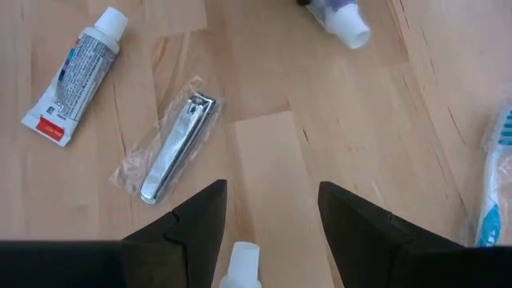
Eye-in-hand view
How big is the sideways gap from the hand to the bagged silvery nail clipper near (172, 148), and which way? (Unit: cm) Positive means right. -6.4
